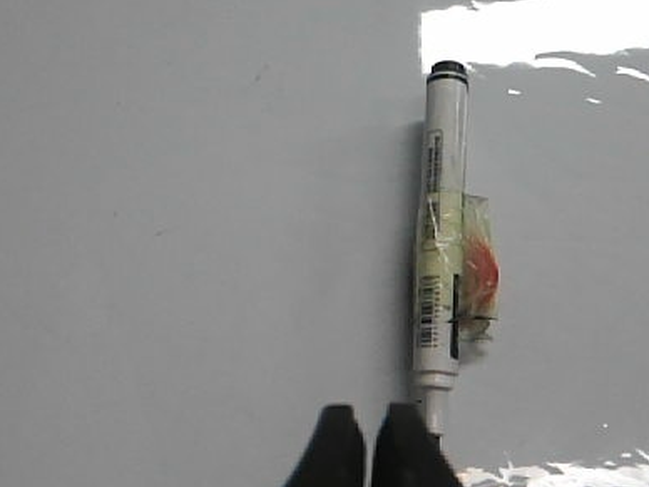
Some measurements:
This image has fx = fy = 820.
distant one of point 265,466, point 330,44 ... point 330,44
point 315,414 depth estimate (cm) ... 28.4
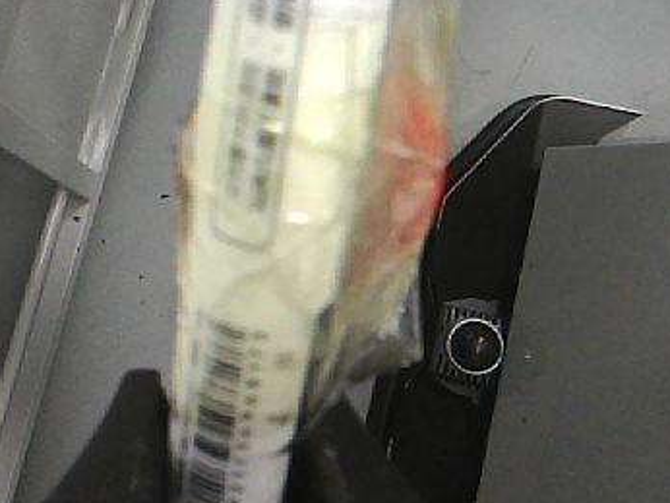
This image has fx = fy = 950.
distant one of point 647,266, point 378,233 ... point 647,266
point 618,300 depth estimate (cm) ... 68.9
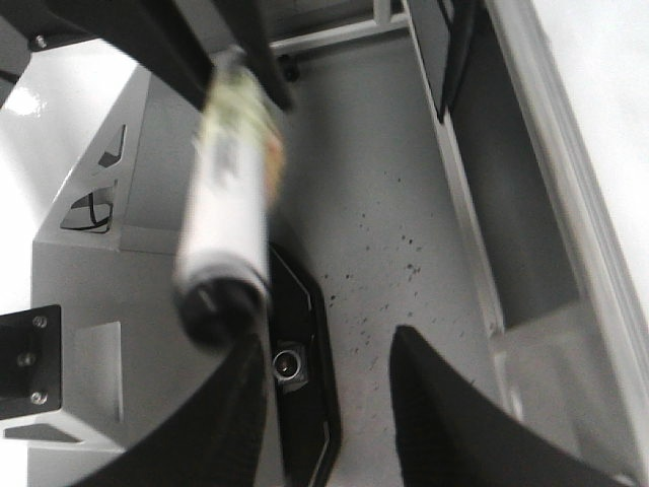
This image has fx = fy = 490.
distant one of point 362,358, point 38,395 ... point 362,358
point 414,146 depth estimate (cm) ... 117.3
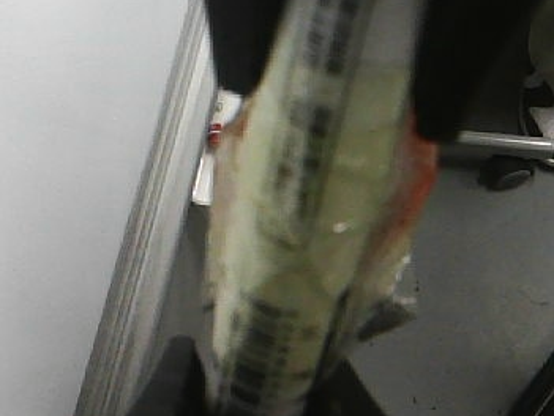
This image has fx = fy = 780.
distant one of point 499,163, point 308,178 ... point 499,163
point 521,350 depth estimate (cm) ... 104.9
